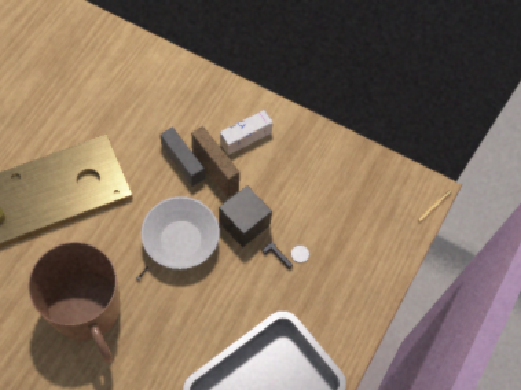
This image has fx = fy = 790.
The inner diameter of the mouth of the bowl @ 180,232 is 8.8 centimeters.
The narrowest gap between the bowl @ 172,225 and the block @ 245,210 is 0.5 centimeters.
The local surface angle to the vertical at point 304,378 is 90 deg.
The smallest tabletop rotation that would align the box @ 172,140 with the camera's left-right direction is 54 deg.
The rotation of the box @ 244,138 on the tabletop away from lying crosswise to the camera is 31 deg.
